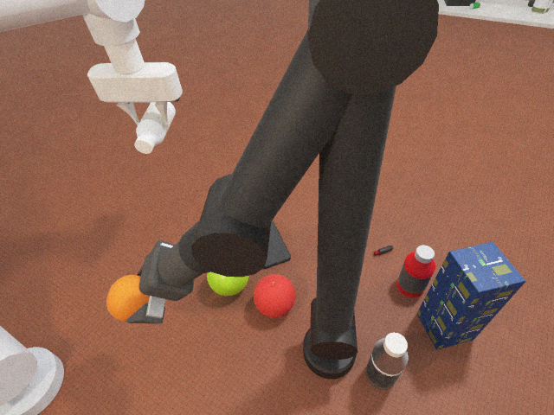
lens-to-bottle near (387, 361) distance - 19.3 in
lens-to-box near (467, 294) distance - 18.9 in
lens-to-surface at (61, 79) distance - 56.0 in
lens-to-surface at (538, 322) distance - 24.6 in
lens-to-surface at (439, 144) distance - 39.3 in
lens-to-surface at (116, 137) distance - 43.5 in
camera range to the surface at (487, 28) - 61.9 in
